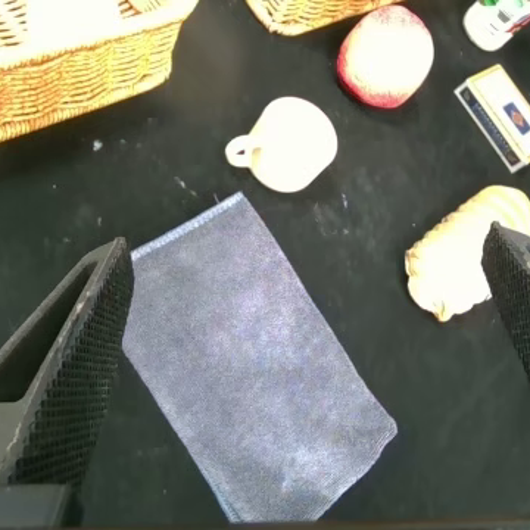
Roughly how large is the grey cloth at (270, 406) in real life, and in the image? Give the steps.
Actual size ≈ 17.7 cm
Edge pixels: (160, 239), (332, 501)
Size in the image = √((332 − 160)² + (501 − 239)²) = 313 px
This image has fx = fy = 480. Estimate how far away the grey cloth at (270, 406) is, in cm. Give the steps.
Distance = focal length × actual size ÷ size in the image = 480 × 17.7 ÷ 313 = 27.1 cm
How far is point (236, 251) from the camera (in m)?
0.294
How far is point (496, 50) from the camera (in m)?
0.500
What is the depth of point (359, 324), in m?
0.322
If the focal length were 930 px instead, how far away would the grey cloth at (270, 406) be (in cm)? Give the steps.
Distance = focal length × actual size ÷ size in the image = 930 × 17.7 ÷ 313 = 52.6 cm
